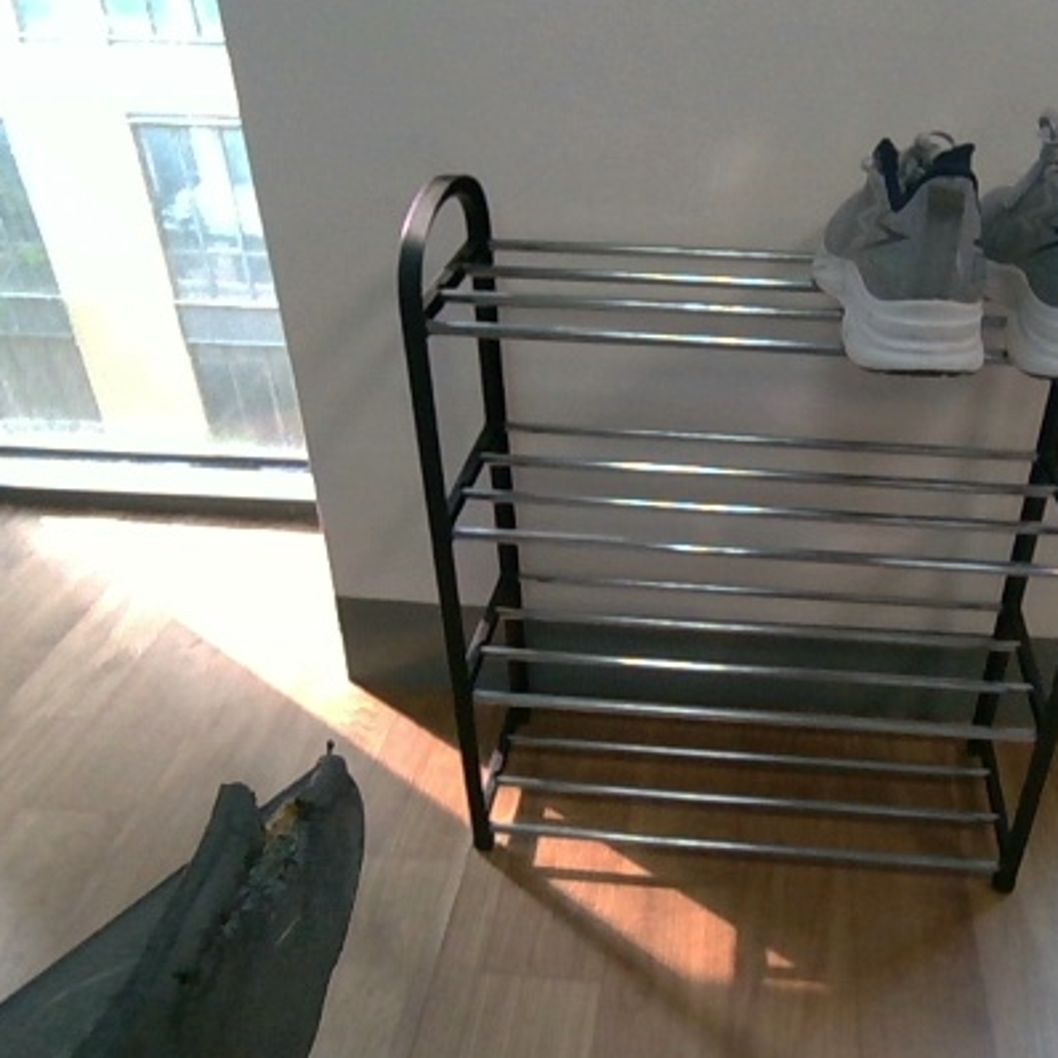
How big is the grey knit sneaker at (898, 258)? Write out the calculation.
True size: about 12.3 cm
Edges: (898, 150), (898, 370)
Size in pixels = 370 - 150 = 220 px
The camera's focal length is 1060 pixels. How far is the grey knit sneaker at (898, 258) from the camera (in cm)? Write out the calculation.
Depth = focal length * true size / size in pixels = 1060 * 12.3 / 220 = 59.3 cm
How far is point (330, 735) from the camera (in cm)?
102.7
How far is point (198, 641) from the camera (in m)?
1.159
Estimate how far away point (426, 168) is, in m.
0.782
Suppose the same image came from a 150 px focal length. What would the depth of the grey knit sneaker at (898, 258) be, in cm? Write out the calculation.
Depth = focal length * true size / size in pixels = 150 * 12.3 / 220 = 8.4 cm
